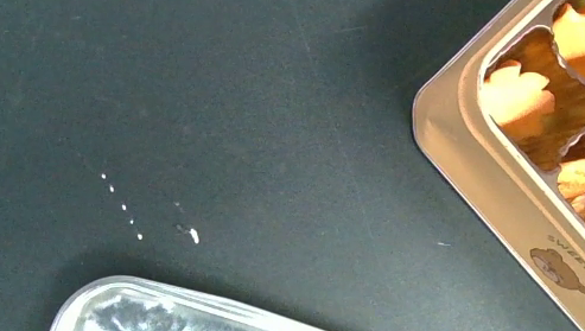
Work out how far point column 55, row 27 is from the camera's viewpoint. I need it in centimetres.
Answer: 20.3 cm
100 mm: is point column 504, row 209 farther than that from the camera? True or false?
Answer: true
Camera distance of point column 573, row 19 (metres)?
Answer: 0.194 m
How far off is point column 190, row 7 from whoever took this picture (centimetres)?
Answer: 21.2 cm
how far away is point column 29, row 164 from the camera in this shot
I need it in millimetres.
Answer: 197 mm
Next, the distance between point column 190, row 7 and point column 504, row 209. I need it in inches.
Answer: 5.9 in
